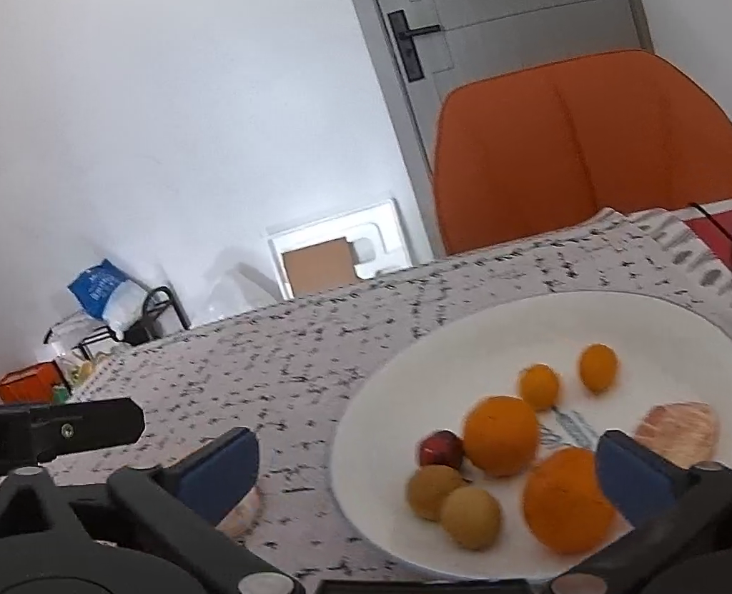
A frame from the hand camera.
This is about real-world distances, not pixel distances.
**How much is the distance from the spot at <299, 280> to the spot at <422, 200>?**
0.50m

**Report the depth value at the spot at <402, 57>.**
1.55m

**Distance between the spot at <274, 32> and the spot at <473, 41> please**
0.64m

